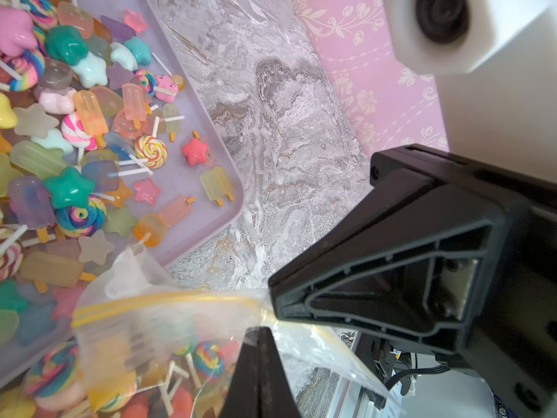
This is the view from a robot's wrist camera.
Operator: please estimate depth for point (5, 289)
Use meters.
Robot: 0.108 meters
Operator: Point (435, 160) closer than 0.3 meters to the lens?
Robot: Yes
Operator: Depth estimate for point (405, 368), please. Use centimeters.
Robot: 36.7 centimeters
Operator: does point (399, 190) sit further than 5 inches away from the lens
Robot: No
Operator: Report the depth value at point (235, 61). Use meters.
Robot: 0.306 meters
